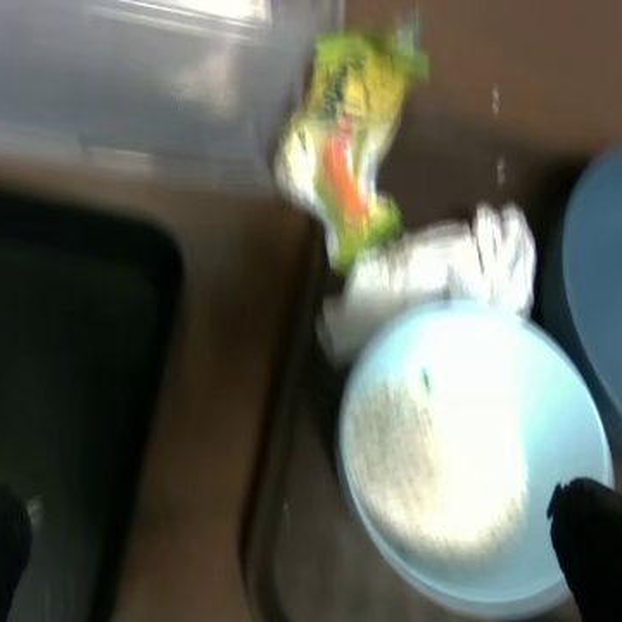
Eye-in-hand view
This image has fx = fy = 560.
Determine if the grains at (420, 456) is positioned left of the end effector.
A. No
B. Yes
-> A
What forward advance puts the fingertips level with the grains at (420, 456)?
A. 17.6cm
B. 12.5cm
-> B
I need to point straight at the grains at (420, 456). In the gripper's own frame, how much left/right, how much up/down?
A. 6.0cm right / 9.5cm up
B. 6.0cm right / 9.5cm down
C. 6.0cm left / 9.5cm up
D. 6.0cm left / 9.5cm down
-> B
